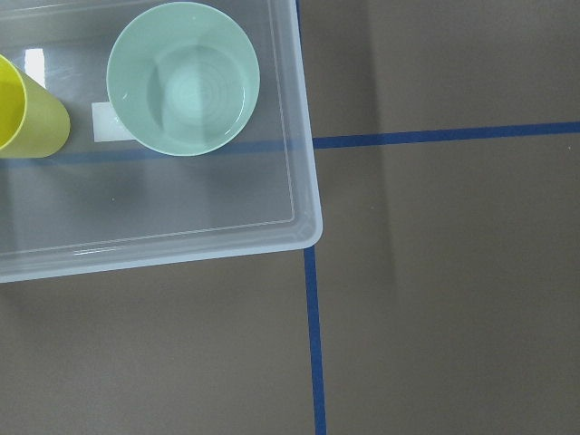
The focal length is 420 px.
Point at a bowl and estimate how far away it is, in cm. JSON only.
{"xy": [182, 79], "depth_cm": 37.3}
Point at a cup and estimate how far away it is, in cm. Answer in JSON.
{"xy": [33, 119], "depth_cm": 30.7}
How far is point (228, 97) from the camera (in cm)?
37.3
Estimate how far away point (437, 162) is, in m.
0.38
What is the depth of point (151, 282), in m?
0.38
